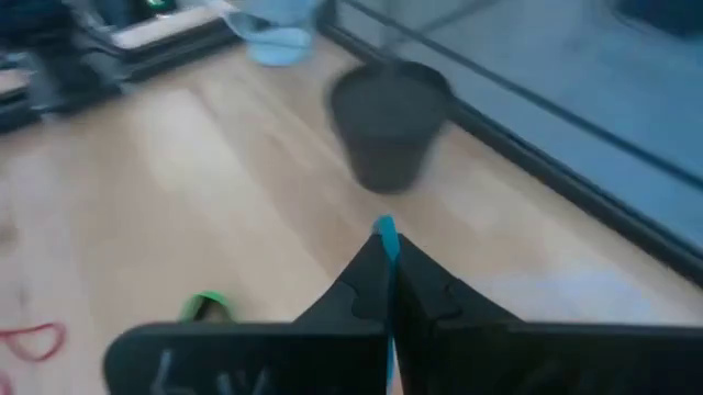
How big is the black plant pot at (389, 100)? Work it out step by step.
Real size: about 13.0 cm
Opposite edges: (354, 173), (409, 61)
Size in pixels = sqrt((409 - 354)^2 + (173 - 61)^2) = 125 px
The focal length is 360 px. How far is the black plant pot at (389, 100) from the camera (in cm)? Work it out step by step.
Distance from the camera = focal length * real size / size in pixels = 360 * 13.0 / 125 = 37.4 cm
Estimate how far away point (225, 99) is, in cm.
51.2
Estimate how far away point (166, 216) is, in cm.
38.1
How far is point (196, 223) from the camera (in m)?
0.374
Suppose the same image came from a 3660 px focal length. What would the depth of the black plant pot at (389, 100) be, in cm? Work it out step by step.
Distance from the camera = focal length * real size / size in pixels = 3660 * 13.0 / 125 = 380.6 cm
